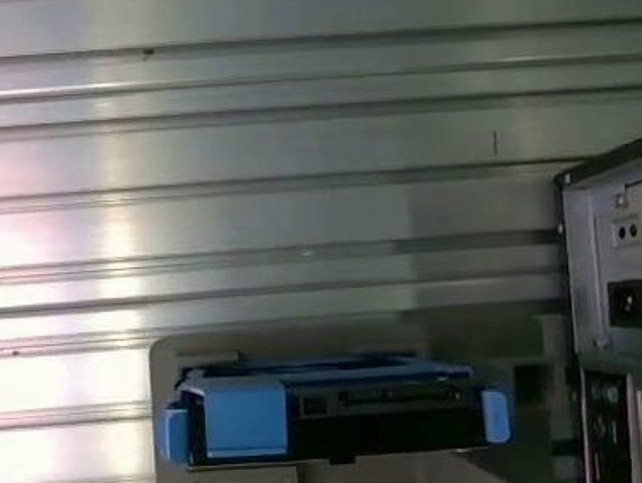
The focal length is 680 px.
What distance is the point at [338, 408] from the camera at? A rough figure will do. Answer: Close to 22 cm.
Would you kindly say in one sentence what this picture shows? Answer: It shows a blue and black device on a grooved metal surface, beside the partly visible socketed side of what looks like a computer case.
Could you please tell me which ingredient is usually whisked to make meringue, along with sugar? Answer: Egg whites
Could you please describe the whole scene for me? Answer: A ridged, silvery metal surface fills most of the view, with bright glare on the left side. Near the bottom there is a blue and black item that looks like a drive in a plastic carrier, resting on a greyish piece. At the right edge, part of a metal case with sockets can be seen.
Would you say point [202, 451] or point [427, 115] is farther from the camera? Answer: The farther one is point [427, 115].
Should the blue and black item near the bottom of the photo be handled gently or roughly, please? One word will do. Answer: Gently
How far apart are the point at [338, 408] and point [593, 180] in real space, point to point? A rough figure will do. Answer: Estimated: 22 cm.
